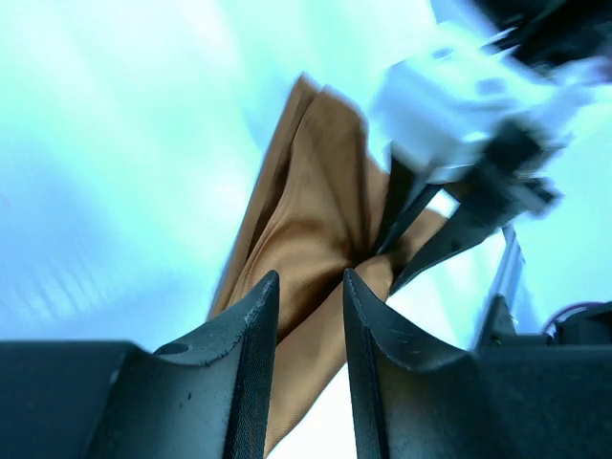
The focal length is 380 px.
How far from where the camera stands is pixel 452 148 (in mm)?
120

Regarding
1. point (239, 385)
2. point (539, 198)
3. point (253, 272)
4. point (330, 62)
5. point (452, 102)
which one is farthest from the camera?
point (330, 62)

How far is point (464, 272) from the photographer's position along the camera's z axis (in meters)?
0.458

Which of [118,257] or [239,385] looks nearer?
[239,385]

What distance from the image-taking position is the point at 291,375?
19.3 cm

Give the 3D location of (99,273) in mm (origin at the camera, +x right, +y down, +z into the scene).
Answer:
(-80, 16, 141)

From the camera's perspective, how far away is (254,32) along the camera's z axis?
0.771 ft

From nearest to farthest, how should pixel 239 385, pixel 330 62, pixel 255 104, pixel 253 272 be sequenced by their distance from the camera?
pixel 239 385, pixel 253 272, pixel 255 104, pixel 330 62

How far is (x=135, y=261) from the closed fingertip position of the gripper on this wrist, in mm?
71

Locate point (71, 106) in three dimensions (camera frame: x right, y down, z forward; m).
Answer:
(-0.093, -0.048, 0.144)

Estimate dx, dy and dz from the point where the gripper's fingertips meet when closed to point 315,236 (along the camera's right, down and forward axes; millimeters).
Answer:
(4, -15, 89)

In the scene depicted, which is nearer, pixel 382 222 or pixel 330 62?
pixel 382 222

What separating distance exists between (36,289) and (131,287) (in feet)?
0.105

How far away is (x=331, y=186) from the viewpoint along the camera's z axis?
0.854ft

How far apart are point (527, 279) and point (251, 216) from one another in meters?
0.663

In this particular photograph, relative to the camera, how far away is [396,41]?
420mm

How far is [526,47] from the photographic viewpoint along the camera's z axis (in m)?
0.192

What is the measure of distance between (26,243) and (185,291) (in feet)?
0.204

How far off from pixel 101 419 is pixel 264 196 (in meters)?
0.183

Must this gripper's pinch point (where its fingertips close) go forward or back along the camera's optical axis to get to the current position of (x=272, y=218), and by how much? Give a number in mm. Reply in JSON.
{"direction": "forward", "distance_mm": 60}

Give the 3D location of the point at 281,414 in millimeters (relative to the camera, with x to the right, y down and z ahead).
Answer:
(-15, 91, 185)

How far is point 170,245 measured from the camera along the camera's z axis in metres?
0.166

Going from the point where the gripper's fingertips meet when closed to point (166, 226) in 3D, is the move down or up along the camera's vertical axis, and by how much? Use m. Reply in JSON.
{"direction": "up", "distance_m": 0.021}

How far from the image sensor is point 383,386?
6.6 centimetres

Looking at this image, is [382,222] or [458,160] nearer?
[458,160]

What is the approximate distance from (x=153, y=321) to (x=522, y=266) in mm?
698
